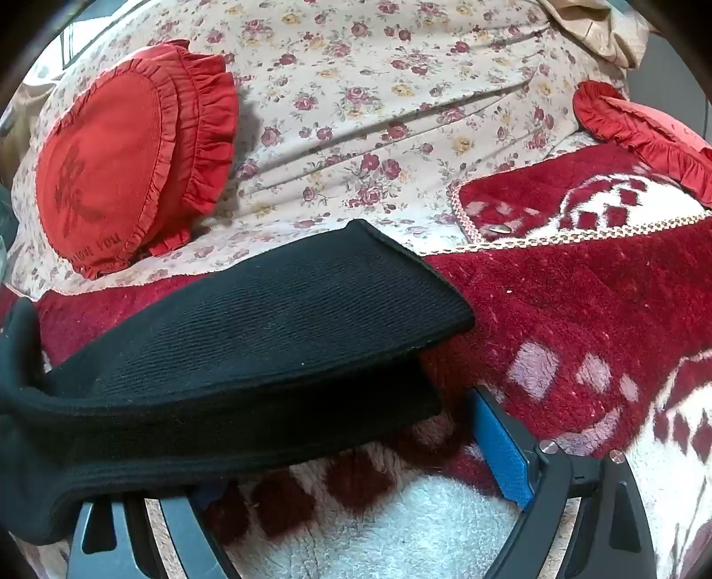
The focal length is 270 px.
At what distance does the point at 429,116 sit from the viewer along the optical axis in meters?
0.259

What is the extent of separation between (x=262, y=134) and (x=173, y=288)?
0.734 ft

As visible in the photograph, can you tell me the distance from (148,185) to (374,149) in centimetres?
26.3

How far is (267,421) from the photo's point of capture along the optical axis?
0.071 metres

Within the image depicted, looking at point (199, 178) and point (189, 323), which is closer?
point (189, 323)

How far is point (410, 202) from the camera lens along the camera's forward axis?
0.299 meters

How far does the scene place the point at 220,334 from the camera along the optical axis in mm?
85

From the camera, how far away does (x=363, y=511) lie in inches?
3.00

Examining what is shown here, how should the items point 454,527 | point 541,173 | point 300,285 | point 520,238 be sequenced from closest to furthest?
point 454,527 < point 300,285 < point 520,238 < point 541,173

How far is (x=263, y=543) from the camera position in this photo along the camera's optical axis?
6.5cm

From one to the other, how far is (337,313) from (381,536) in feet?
0.258

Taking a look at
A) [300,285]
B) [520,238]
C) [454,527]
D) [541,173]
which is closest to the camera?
[454,527]

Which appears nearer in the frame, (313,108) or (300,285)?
(300,285)

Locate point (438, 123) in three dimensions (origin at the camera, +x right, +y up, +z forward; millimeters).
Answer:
(97, 231, 262)

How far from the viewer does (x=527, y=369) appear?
0.349 ft

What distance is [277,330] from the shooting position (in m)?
0.089

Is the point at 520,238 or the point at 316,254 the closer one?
the point at 316,254

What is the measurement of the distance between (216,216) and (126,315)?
0.205 metres

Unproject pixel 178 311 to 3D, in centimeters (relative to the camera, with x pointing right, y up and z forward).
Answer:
(-7.0, 0.1, 9.1)

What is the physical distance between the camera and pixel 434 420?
3.89 inches

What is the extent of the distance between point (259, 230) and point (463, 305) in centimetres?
25.9

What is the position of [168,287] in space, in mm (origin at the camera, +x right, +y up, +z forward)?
(-139, 21, 167)

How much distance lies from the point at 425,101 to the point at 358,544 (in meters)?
0.391
